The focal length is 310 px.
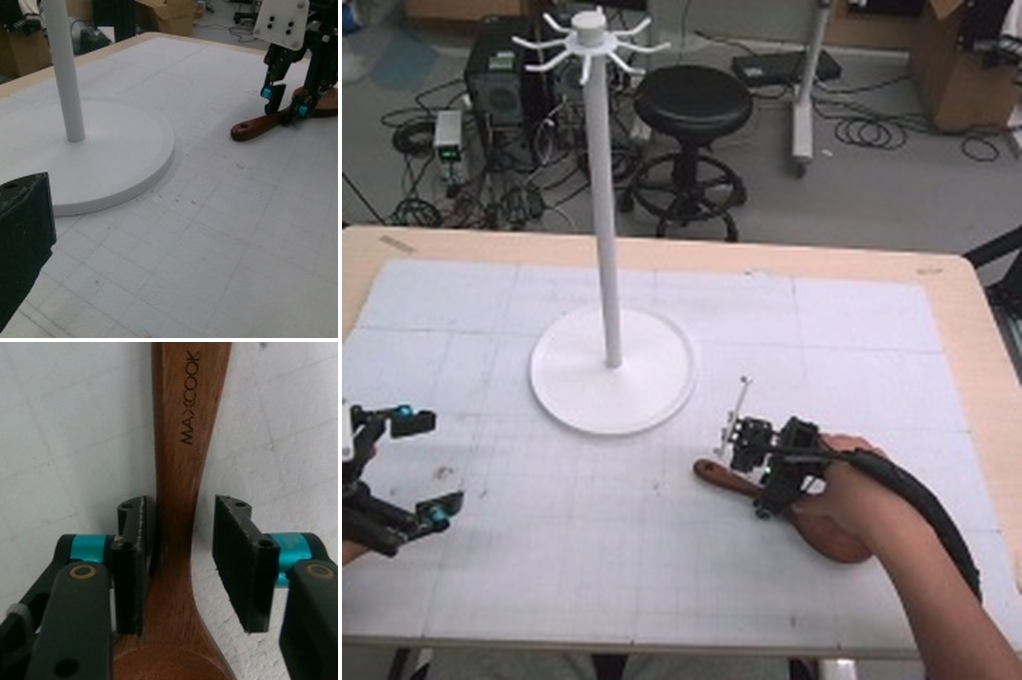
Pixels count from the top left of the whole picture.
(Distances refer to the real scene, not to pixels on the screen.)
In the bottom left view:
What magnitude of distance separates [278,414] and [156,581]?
0.067 meters

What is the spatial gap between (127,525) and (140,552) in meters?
0.011

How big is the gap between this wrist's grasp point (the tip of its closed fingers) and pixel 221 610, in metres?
0.037

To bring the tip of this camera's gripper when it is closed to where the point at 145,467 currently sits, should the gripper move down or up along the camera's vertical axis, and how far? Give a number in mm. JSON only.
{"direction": "up", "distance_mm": 21}

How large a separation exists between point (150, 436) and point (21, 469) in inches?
1.72

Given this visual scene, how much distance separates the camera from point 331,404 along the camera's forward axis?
104 millimetres

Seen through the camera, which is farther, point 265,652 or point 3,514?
point 265,652

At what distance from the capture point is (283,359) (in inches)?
3.90

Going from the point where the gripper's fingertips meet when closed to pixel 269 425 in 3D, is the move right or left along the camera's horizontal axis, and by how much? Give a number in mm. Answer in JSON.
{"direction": "right", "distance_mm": 32}

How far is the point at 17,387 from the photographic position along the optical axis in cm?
9.2

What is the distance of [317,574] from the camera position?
0.065 m

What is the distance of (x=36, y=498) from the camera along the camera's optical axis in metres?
0.101

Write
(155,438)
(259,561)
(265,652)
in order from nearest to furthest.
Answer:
(259,561) < (155,438) < (265,652)

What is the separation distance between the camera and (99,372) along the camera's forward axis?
9.4 centimetres

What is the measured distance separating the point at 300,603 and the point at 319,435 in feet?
0.218

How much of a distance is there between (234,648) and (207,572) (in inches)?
1.38

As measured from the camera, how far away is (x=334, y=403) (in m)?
0.104

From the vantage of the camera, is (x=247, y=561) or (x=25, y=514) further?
(x=25, y=514)

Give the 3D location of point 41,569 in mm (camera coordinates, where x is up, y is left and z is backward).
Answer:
(-21, 46, -107)

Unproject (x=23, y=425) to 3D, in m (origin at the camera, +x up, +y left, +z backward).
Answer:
(0.027, 0.047, -0.095)

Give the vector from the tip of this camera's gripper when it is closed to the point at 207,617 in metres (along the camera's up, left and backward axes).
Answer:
(-0.034, -0.013, -0.005)

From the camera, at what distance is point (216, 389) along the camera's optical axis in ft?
0.272

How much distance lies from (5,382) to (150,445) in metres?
0.049

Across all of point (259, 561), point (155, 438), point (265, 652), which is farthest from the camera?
point (265, 652)

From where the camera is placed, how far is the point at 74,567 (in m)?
0.063

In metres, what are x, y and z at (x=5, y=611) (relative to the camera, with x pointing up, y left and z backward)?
(-0.037, 0.061, -0.109)
